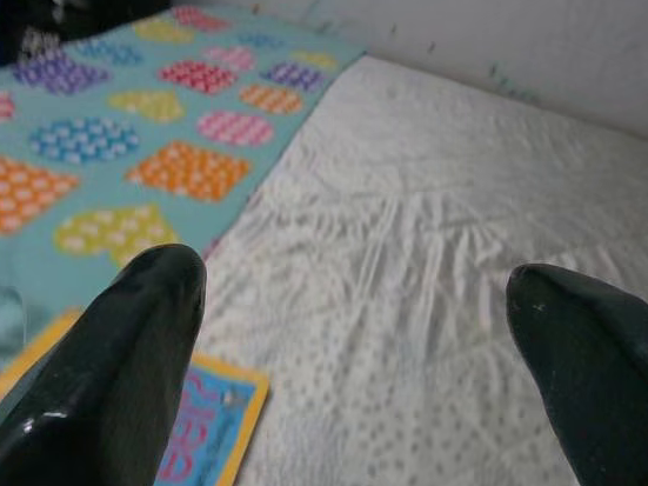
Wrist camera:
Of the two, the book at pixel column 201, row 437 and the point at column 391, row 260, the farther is the point at column 391, row 260.
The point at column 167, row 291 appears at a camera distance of 8.0 centimetres.
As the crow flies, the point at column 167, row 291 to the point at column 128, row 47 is 103.7 centimetres.
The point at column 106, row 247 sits 49.8 centimetres from the camera.
